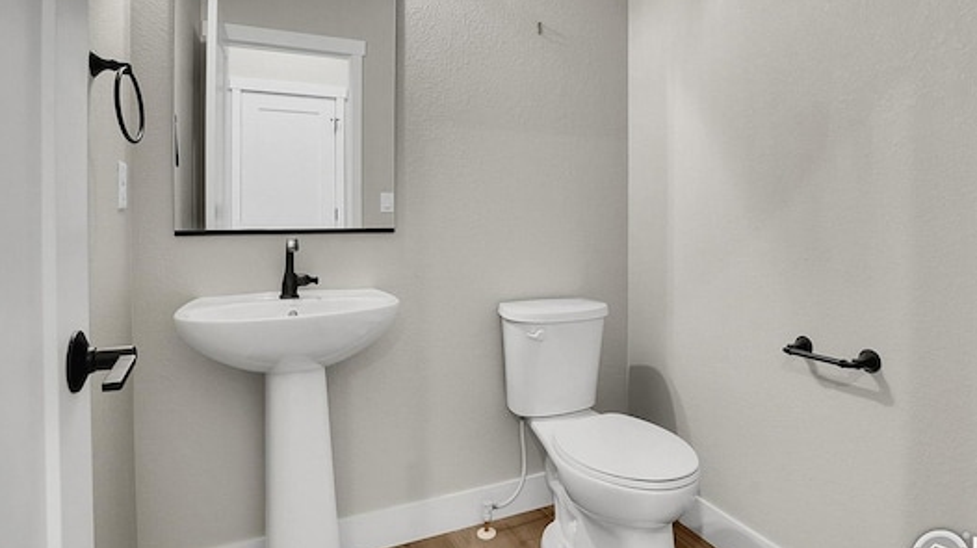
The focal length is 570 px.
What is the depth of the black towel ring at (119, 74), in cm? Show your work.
Edges: (91, 50), (140, 141)
Actual size ≈ 18.4 cm
Size in pixels = √((140 - 91)² + (141 - 50)²) = 103 px
Distance = focal length × actual size / size in pixels = 570 × 18.4 / 103 = 101.8 cm
